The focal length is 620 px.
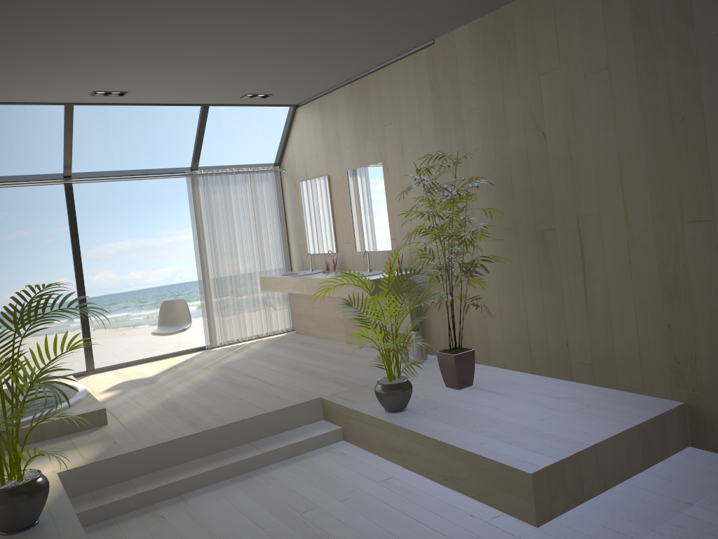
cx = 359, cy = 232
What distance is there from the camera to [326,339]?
7097mm

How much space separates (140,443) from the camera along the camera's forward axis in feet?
13.5

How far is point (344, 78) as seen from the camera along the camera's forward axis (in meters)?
6.29

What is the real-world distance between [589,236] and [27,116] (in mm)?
15391

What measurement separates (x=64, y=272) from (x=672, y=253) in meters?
15.4

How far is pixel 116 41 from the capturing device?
438cm

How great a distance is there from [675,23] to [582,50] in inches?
24.7

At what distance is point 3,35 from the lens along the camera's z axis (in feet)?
13.2

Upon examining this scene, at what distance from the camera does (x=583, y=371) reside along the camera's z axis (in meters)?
4.32

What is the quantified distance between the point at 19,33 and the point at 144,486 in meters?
2.99

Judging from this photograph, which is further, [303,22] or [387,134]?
[387,134]

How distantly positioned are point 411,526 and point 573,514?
2.65 ft

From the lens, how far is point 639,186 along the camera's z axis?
151 inches

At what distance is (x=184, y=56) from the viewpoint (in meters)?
4.93

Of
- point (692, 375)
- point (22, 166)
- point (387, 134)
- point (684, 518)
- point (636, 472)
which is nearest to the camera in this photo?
point (684, 518)

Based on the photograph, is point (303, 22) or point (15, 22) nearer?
point (15, 22)

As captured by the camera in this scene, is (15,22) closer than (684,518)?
No

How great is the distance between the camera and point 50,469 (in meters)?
3.82

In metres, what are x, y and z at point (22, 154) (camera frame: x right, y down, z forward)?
(-8.39, -1.93, 15.49)

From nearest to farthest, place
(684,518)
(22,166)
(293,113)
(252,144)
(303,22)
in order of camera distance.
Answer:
(684,518)
(303,22)
(293,113)
(22,166)
(252,144)

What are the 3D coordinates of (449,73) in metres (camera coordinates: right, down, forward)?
(0.75, -1.31, 5.13)

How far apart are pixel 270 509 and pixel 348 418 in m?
1.02

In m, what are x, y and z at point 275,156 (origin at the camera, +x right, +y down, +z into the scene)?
(-2.41, -2.18, 17.82)
